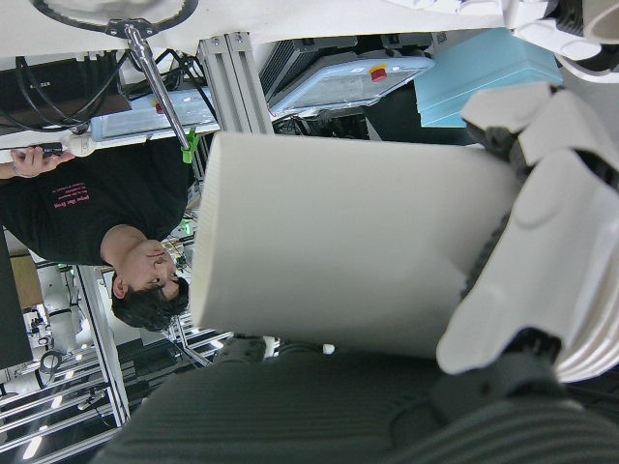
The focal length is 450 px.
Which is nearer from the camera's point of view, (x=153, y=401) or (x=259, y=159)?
(x=153, y=401)

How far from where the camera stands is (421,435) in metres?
0.081

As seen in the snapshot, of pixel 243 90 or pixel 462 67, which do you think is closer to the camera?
pixel 243 90

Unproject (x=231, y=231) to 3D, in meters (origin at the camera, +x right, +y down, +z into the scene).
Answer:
(-0.020, -0.001, 0.111)

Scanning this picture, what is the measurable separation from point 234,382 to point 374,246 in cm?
4.5

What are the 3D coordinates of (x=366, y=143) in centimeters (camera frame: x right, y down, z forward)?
(1.5, -2.5, 12.1)

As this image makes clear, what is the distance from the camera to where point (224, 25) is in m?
0.549

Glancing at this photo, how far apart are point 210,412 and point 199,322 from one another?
0.141 feet

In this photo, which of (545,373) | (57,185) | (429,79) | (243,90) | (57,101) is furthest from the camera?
(57,185)

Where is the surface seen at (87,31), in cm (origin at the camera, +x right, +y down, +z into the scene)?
(-23.9, -21.8, 47.8)

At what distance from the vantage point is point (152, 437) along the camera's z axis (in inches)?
3.19

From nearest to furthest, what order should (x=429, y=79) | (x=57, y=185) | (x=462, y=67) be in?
(x=462, y=67), (x=429, y=79), (x=57, y=185)

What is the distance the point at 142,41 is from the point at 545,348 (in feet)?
1.698

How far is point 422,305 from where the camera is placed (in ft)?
0.373

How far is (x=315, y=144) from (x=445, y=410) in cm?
7.2

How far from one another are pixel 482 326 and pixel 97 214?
139.6 centimetres

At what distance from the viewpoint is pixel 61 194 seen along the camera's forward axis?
4.248ft

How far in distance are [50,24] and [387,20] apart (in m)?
0.446

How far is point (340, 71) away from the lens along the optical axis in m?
0.784

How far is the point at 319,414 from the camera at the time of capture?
85 mm

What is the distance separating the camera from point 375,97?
103.2cm

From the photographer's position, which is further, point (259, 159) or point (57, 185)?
point (57, 185)

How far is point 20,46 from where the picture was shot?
1.552 ft
